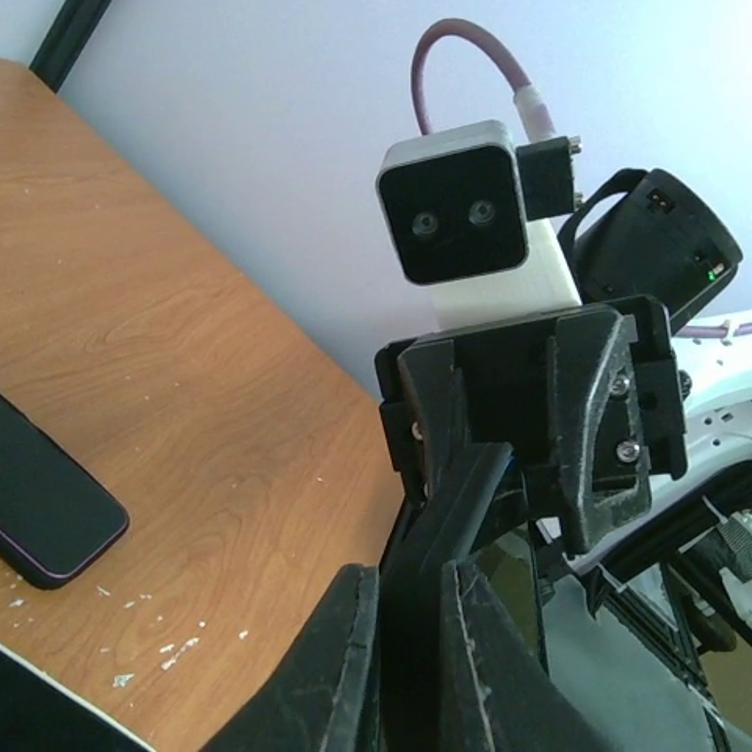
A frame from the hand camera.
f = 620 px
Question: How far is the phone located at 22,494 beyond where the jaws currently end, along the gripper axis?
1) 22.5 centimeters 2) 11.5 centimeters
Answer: 1

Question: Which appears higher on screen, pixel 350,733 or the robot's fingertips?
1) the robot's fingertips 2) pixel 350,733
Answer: 1

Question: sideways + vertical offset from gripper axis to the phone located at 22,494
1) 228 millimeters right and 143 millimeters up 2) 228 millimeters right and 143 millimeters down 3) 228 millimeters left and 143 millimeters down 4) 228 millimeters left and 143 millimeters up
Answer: 3

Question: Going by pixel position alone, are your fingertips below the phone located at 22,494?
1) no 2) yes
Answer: 2

